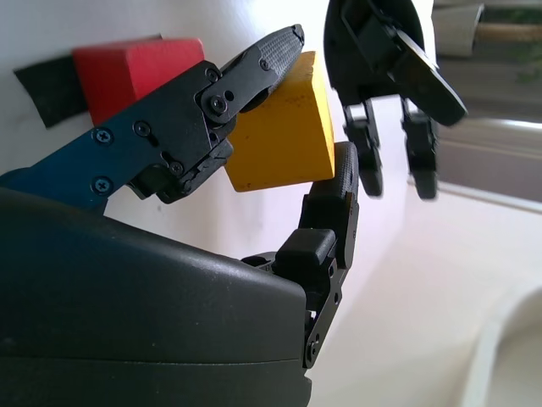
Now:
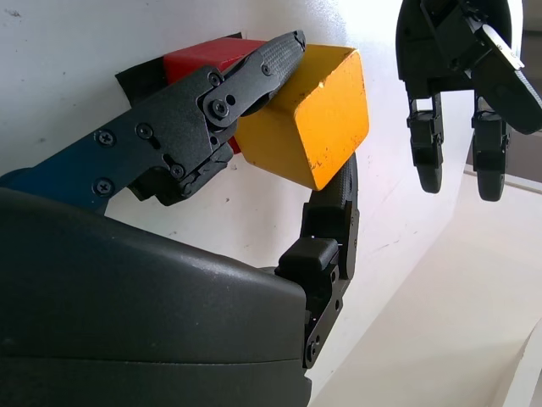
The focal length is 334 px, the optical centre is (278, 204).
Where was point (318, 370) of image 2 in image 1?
hidden
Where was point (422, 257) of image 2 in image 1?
[375, 267]
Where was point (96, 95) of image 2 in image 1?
out of view
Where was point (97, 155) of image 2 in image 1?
on the gripper
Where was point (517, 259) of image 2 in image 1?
[461, 262]
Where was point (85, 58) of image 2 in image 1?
out of view
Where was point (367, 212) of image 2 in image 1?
hidden
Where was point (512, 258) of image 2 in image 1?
[458, 261]
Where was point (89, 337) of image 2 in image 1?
on the gripper
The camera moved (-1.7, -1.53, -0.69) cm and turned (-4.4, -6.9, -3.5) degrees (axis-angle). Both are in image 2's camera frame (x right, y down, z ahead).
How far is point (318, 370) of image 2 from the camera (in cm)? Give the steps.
Same point in image 1: hidden, so can't triangulate
Estimated depth ≈ 52.4 cm
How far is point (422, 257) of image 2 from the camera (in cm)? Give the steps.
Same point in image 1: (375, 267)
Lens distortion: small
With the camera's turn undone = (375, 267) rotated by (4.4, 6.9, 3.5) degrees = (415, 250)
Shift in x = 415 - 422 = -7 px, too small to triangulate
Estimated depth ≈ 72.2 cm
